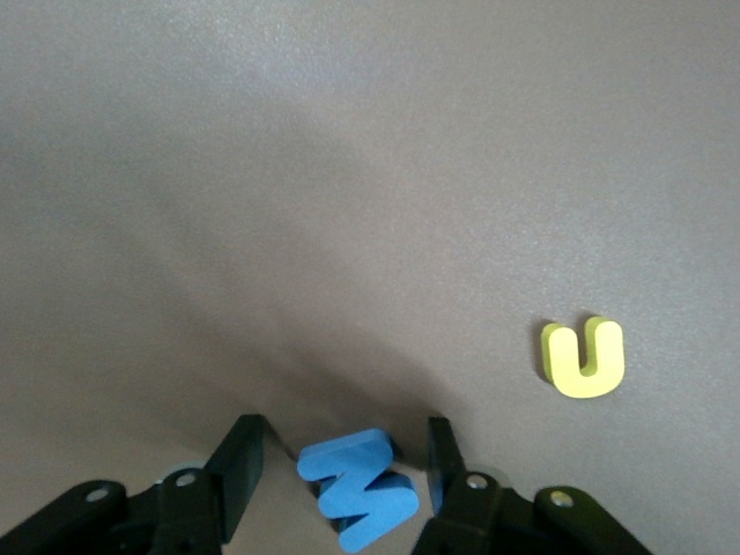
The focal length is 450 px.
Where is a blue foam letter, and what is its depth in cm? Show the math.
Location: (371, 503)
Opposite edges: (335, 439), (387, 530)
Span in the image = √((387 - 335)² + (530 - 439)²) = 105 px
Actual span ≈ 3.5 cm
Depth = focal length × actual span / span in the image = 450 × 3.5 / 105 = 15.0 cm
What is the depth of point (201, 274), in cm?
14.5
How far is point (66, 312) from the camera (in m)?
0.147
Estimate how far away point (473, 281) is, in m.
0.146
